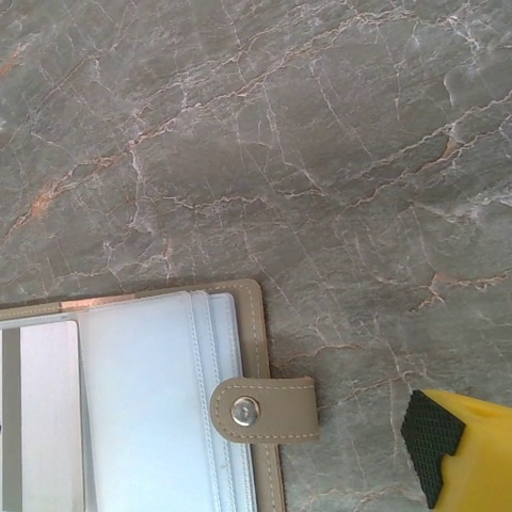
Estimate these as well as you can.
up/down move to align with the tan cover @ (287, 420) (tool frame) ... Down by 4.3 cm
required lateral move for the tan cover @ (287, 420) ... Right
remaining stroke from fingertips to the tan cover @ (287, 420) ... 3.6 cm
